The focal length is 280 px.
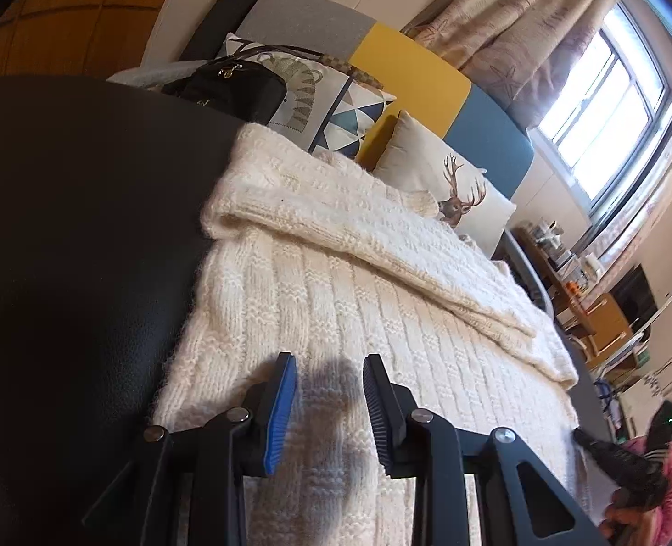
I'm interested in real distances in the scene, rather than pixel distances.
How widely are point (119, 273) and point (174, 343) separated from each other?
53 millimetres

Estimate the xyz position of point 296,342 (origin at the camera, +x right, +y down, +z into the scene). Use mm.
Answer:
(-18, 32, 127)

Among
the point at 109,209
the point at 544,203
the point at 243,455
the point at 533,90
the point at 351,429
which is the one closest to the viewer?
the point at 243,455

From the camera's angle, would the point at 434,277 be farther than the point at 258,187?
Yes

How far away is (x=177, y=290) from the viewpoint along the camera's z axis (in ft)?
0.400

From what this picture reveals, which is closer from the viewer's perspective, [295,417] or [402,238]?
[295,417]

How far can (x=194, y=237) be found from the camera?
15.3cm

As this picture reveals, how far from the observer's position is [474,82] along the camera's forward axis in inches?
29.87

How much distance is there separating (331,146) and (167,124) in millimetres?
494

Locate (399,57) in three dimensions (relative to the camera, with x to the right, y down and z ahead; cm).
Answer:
(19.6, -65.8, 66.1)

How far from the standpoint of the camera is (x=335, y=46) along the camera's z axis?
63.3 centimetres

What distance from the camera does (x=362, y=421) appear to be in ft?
0.370

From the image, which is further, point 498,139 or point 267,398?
point 498,139

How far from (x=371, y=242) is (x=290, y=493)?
0.493 ft

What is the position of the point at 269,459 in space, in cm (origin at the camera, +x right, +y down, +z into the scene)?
(-1.8, 5.1, 6.4)

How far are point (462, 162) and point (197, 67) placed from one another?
799 mm

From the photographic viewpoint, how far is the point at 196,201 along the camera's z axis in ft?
0.584

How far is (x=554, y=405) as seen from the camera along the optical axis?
0.234 m

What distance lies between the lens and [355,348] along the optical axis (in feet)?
0.465

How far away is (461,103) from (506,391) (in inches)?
34.64

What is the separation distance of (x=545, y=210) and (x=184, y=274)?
1.592 meters

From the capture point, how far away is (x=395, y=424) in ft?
0.246

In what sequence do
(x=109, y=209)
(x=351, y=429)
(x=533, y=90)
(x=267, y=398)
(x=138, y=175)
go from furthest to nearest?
1. (x=533, y=90)
2. (x=138, y=175)
3. (x=109, y=209)
4. (x=351, y=429)
5. (x=267, y=398)
